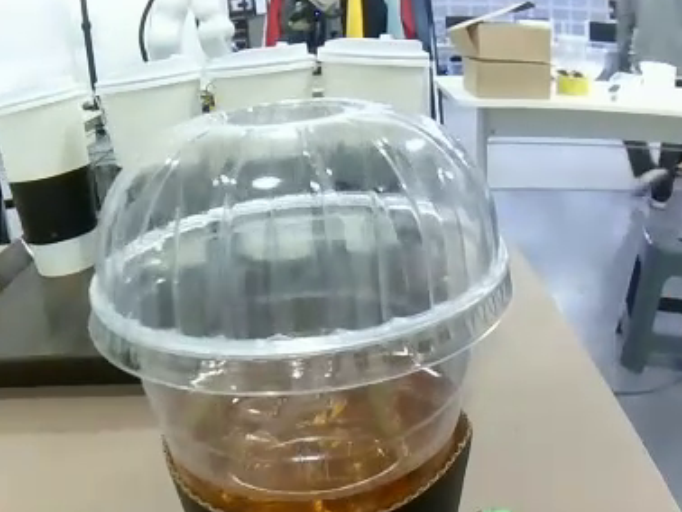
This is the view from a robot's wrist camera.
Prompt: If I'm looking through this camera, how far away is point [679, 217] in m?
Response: 3.32 m.

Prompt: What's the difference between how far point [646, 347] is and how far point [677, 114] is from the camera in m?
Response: 0.41 m.

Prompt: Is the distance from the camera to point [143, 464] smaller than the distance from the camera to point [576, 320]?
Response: Yes.

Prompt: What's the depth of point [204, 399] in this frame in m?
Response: 0.12 m.

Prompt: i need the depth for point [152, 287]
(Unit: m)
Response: 0.12 m.

